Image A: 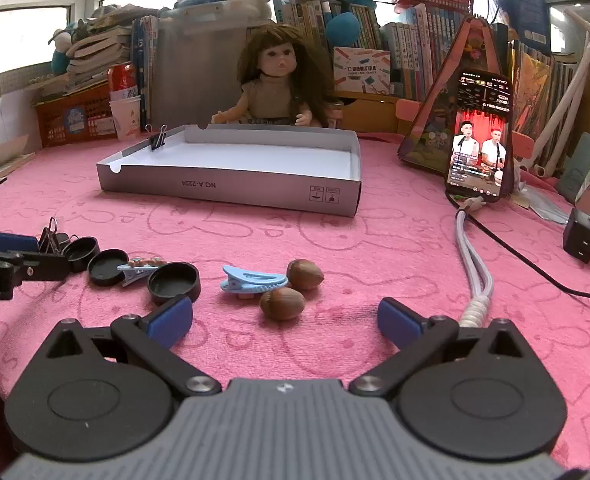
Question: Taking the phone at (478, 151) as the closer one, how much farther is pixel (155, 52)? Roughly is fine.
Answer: Approximately 8 inches

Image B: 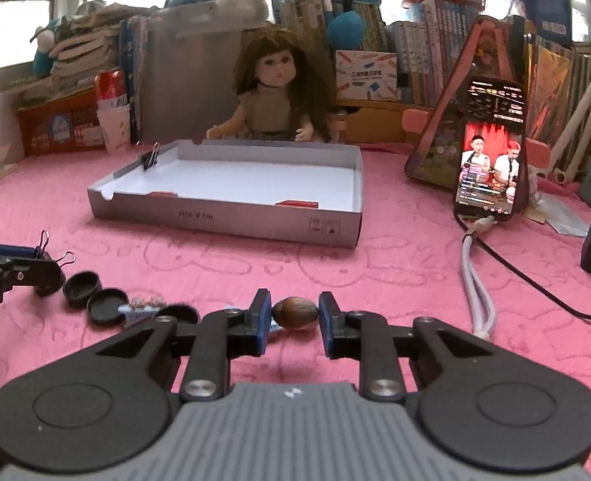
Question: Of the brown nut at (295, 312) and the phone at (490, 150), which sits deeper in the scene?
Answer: The phone

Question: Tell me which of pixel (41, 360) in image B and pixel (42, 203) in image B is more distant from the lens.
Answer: Pixel (42, 203) in image B

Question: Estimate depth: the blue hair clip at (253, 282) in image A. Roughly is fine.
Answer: Approximately 6 inches

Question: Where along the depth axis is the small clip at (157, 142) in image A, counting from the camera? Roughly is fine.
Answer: Approximately 15 inches

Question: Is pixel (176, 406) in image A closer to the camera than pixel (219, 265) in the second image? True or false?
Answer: True

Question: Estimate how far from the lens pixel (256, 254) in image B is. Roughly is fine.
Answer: Approximately 11 inches

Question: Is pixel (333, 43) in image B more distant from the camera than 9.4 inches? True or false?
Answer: True

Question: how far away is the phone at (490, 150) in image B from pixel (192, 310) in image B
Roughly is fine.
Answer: Approximately 14 inches

